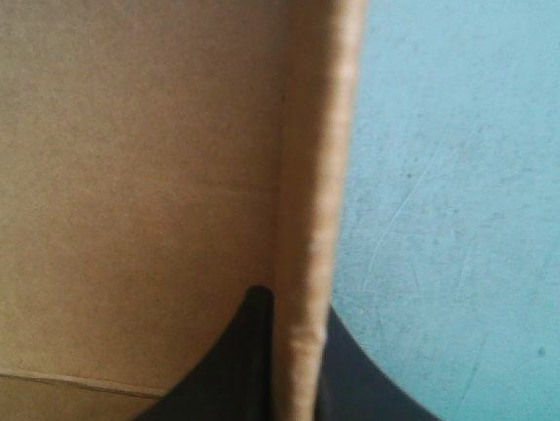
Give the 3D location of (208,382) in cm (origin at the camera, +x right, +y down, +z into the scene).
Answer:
(-1.2, 2.7, 7.8)

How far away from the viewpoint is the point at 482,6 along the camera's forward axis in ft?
0.85

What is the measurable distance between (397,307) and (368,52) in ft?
0.44

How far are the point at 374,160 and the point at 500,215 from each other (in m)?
0.07

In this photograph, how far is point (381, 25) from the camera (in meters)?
0.25

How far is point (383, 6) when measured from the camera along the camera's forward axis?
254mm

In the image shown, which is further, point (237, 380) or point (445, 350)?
point (445, 350)

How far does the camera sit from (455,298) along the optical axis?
253mm

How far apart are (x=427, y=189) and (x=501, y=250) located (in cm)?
5.0

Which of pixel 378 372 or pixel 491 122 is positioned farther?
pixel 491 122

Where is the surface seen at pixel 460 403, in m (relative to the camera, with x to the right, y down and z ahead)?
(0.093, 0.099, 0.252)

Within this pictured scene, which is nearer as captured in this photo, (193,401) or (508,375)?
(193,401)

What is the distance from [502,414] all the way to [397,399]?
0.712 ft

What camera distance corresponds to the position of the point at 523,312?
25.6 cm

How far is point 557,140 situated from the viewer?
26.0 cm

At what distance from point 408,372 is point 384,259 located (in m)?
0.06

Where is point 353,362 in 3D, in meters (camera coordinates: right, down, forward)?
(0.013, 0.027, 0.086)

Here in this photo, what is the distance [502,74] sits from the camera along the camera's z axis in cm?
25.8

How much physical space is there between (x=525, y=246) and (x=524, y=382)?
0.231 feet

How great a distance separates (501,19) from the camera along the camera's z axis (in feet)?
0.85

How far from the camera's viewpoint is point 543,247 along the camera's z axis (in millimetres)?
258
